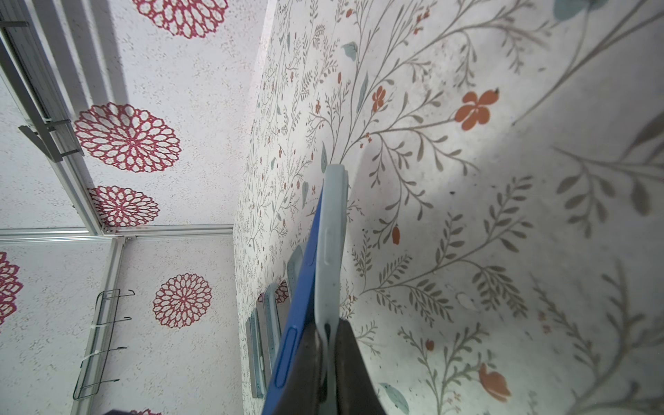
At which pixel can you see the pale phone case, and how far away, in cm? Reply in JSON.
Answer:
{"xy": [332, 233], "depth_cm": 10.7}

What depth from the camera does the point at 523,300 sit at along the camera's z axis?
3.66 inches

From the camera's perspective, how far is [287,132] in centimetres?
35.2

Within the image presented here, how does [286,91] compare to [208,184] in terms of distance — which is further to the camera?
[208,184]

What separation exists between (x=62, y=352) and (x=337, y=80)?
0.945 meters

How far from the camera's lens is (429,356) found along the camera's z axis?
0.428 ft

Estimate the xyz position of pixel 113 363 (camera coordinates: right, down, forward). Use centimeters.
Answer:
(-59.7, 41.9, 63.8)

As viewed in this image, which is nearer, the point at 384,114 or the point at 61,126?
the point at 384,114

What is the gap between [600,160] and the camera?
0.076 m

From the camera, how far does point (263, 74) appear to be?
507 millimetres

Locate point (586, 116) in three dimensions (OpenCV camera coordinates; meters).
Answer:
(0.087, -0.027, 0.079)

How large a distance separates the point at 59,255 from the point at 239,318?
0.589 meters

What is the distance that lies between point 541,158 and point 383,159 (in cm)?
8.9

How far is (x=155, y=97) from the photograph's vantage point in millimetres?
535

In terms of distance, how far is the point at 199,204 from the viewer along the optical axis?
83.2 centimetres

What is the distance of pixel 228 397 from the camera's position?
694 millimetres

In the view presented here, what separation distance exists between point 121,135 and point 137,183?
16.8 cm

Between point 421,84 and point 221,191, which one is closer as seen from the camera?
point 421,84
